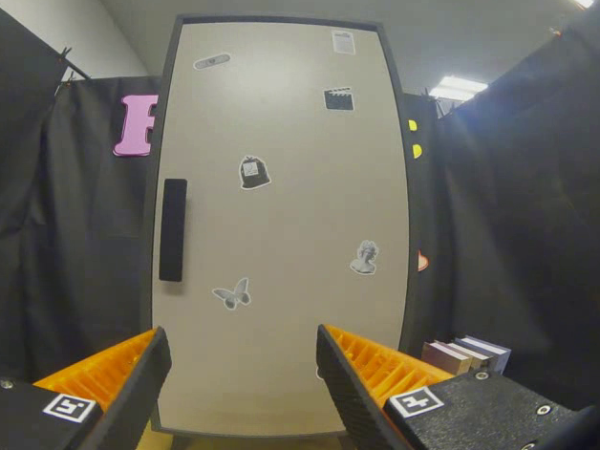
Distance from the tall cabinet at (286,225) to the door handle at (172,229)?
about 14.2 centimetres
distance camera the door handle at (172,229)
about 35.5 centimetres
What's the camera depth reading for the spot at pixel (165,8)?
about 155.8 centimetres
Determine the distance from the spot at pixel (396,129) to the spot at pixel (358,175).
about 10.6 centimetres
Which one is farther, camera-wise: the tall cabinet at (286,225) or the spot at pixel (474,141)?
the spot at pixel (474,141)
